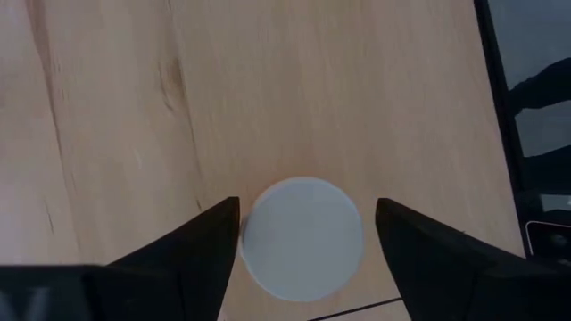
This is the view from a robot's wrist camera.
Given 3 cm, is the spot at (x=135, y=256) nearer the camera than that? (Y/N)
N.

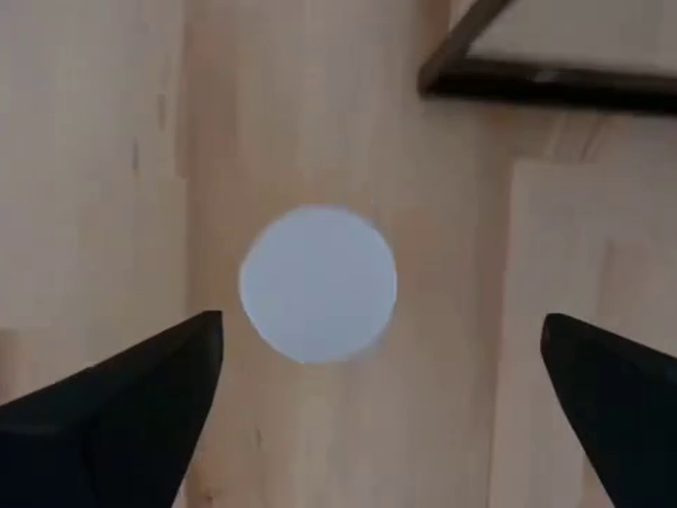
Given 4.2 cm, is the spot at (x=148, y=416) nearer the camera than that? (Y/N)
N.

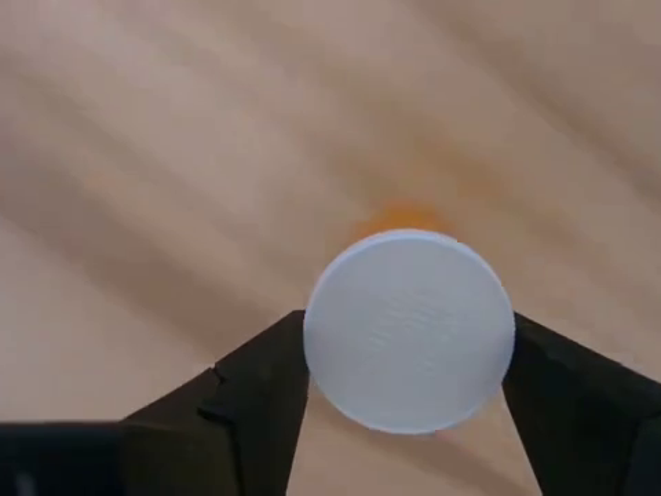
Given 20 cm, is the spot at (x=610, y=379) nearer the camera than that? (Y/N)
Y.

